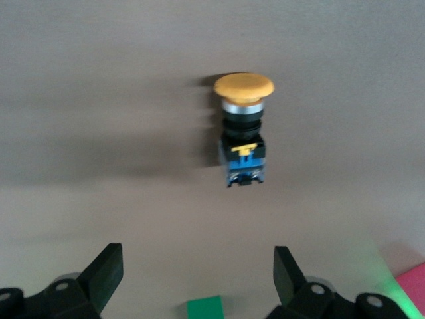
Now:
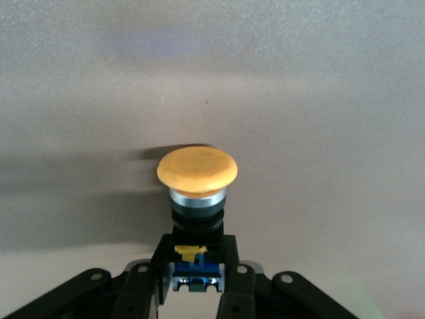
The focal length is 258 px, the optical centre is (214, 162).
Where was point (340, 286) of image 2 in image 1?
[339, 210]
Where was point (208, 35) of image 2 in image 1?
out of view
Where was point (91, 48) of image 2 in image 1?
out of view
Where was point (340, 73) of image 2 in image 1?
[348, 12]
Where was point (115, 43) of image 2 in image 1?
out of view
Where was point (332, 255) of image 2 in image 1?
[334, 179]
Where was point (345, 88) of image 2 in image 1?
[351, 25]
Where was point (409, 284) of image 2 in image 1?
[397, 213]
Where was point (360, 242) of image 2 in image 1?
[358, 169]
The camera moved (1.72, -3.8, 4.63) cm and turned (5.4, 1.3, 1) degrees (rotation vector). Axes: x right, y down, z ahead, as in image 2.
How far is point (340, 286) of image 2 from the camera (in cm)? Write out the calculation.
Match in image 1: (339, 210)
Lens distortion: small
Without the rotation = (339, 210) rotated by (-5.4, -1.3, -1) degrees = (336, 233)
Shift in y = 233 − 286 = -53 px
Pixels from centre = 233 − 162 = 71 px
Depth = (focal length × move down − pixels from centre × move ahead) ÷ shift = (258 × (-3.8) − 71 × 4.63) ÷ (-53) = (-980.4 − 328.73) ÷ (-53) = -1309.13 ÷ (-53) = 24.7 cm
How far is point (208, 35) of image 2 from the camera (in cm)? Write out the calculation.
Match in image 1: out of view, so can't triangulate
Estimated depth ≈ 11.5 cm
